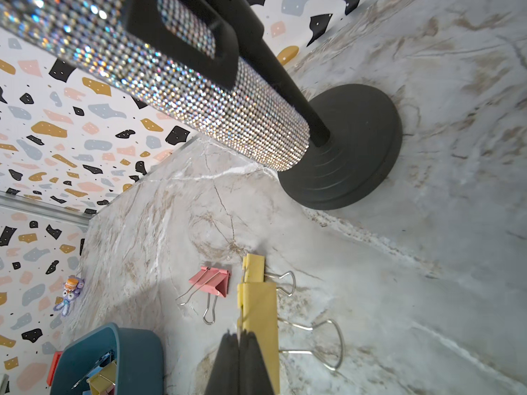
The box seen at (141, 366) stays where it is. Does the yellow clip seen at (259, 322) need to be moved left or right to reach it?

left

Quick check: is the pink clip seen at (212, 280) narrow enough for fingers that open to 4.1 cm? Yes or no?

yes

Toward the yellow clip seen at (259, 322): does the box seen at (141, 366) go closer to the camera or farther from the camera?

closer

